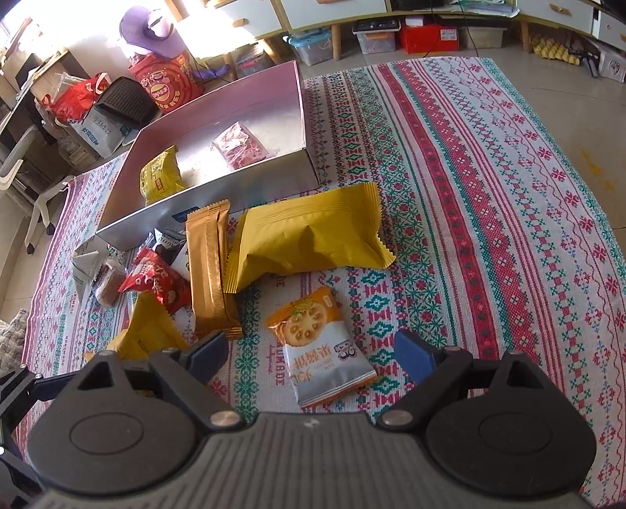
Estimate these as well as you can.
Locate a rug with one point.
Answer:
(470, 196)
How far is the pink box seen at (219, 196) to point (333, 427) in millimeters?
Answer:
About 223 millimetres, straight-line.
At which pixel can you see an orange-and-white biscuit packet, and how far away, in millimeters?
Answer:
(319, 345), 171 millimetres
